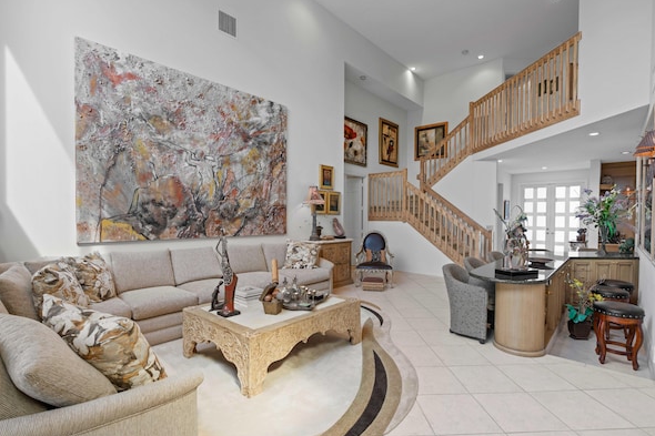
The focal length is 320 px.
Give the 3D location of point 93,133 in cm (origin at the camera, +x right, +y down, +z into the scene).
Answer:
(-249, -90, 354)

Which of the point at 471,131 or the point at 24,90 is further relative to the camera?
the point at 471,131

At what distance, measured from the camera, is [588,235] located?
712 cm

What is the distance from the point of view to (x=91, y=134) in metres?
3.53

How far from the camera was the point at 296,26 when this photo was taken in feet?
18.8

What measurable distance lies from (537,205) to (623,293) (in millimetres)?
6964

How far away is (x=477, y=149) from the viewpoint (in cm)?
680

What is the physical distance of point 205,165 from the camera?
4.45 meters

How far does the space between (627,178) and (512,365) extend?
7.72 metres

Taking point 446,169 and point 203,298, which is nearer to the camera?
point 203,298

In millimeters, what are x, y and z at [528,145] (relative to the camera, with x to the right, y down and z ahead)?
(3461, -1235, 5469)

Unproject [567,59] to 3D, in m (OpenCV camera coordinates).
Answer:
(3.39, -2.24, 4.50)

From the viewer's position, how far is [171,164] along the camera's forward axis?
4.13 metres

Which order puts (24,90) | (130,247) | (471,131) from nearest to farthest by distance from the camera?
(24,90), (130,247), (471,131)

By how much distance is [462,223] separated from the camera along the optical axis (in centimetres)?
653

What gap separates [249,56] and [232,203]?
2.27m

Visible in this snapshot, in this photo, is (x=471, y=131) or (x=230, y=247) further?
(x=471, y=131)

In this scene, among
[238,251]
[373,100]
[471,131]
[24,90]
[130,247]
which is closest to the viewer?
[24,90]

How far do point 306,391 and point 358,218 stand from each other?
5.99 meters

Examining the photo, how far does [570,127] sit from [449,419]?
14.4ft

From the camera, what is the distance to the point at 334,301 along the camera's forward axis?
3.12 m

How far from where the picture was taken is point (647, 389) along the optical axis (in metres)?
2.31

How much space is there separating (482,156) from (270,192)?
175 inches
